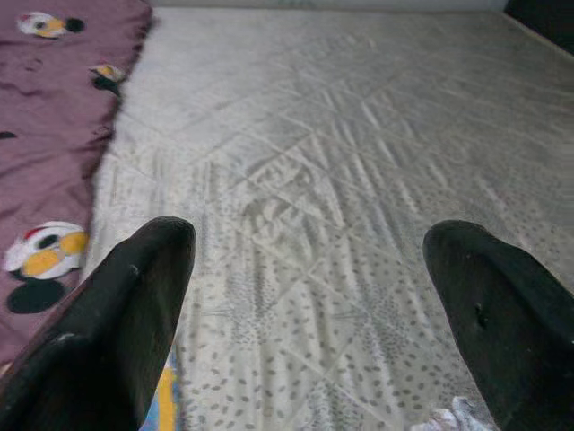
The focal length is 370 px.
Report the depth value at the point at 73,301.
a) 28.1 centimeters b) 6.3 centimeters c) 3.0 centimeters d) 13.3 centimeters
b
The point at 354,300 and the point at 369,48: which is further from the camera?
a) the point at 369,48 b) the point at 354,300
a
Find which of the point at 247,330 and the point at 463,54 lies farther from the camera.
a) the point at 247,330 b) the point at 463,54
b
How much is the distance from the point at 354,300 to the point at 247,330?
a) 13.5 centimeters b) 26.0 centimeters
a
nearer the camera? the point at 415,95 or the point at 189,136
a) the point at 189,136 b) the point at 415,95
a
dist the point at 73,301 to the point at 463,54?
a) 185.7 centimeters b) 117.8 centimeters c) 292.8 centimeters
b
